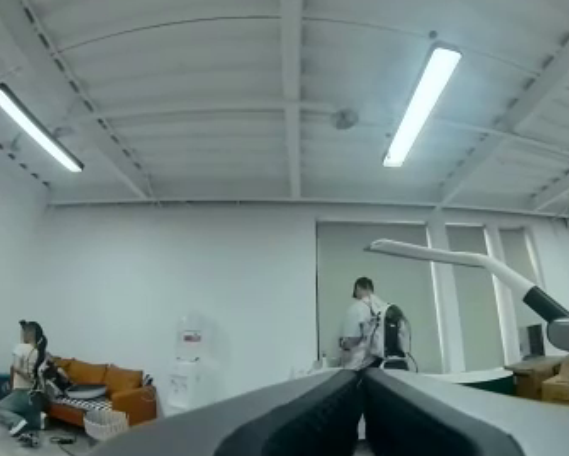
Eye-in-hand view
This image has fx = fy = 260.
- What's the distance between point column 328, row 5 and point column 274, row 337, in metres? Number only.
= 2.97
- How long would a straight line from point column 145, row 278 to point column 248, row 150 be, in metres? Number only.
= 1.97
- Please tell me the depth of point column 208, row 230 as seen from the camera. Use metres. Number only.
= 3.28
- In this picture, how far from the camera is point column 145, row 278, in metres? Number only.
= 3.09
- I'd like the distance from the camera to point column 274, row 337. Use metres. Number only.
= 2.76
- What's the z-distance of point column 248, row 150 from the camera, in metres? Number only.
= 2.67
